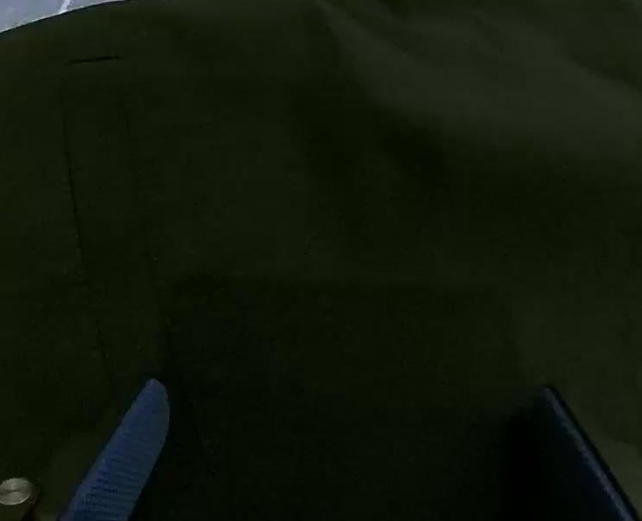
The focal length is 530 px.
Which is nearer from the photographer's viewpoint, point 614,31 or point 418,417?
point 418,417

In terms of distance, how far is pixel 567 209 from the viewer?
144mm

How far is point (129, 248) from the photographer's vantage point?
4.68 inches

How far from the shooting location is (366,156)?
0.453ft

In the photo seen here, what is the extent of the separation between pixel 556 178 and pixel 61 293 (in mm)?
137

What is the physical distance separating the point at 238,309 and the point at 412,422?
4.7cm

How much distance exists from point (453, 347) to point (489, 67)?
10.1cm

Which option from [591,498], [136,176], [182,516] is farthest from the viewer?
[136,176]

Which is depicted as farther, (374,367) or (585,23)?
(585,23)

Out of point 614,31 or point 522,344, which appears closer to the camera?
point 522,344

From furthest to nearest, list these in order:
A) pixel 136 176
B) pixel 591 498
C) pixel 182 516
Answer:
1. pixel 136 176
2. pixel 182 516
3. pixel 591 498

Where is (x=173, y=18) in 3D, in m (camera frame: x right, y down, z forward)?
(-0.044, -0.071, 0.142)

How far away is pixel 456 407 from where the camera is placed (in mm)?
118

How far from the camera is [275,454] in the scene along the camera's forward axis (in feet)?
0.36

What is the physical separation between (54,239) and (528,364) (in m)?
0.12

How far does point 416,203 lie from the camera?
13.6cm

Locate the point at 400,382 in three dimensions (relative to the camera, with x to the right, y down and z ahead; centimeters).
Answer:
(1.8, 2.8, 11.8)

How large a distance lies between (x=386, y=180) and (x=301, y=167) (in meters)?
0.02

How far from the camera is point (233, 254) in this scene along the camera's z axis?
0.404ft

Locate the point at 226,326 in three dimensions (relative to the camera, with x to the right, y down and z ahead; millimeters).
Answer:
(-21, 15, 117)

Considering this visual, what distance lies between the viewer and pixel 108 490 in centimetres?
8.0

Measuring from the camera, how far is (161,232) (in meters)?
0.12

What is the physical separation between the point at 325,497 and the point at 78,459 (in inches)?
2.06
